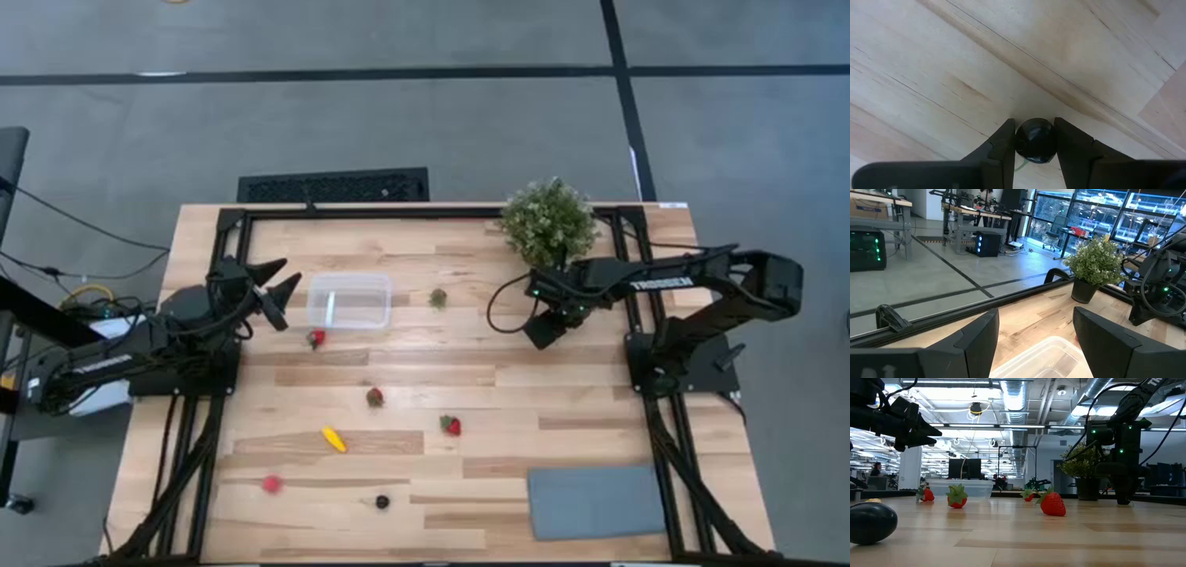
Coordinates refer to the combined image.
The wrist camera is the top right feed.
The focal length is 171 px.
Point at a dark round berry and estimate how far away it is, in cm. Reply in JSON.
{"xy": [1034, 139], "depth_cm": 9.3}
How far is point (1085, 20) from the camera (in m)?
0.087
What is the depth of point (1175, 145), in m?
0.105
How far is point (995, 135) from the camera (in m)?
0.079
